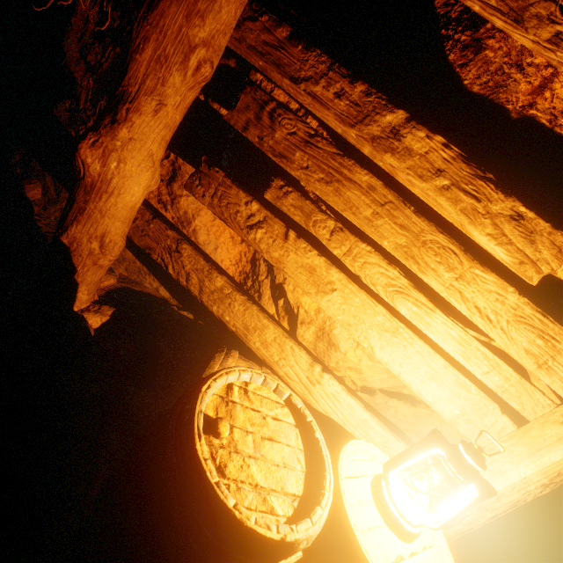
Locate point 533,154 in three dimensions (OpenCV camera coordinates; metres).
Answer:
(1.24, -0.63, 1.39)

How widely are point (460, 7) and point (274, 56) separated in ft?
3.07

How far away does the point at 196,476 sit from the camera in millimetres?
768

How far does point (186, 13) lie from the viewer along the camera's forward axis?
1297 mm

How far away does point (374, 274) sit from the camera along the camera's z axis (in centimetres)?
155

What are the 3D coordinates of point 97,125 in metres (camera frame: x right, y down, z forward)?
(-0.97, -0.82, 1.48)

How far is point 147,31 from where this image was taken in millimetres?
1319

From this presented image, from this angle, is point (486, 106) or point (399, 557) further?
point (486, 106)

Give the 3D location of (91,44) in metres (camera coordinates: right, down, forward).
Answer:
(-1.03, -1.28, 1.52)

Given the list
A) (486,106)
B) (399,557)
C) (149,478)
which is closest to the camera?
(149,478)

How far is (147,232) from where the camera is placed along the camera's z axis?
193 centimetres

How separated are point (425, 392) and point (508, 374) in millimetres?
409

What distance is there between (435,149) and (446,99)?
31 cm

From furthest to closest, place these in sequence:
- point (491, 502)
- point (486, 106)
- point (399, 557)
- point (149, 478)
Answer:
point (486, 106) > point (491, 502) > point (399, 557) > point (149, 478)

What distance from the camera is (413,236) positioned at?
1.46 m

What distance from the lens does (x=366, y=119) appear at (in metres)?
1.42

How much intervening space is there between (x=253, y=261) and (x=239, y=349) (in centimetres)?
81

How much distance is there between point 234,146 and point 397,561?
2414 millimetres

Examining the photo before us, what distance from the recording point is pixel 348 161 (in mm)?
1489

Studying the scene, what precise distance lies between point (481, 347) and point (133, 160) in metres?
2.13

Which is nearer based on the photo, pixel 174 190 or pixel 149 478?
pixel 149 478

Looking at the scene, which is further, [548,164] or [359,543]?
[548,164]

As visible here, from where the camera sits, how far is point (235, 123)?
164cm
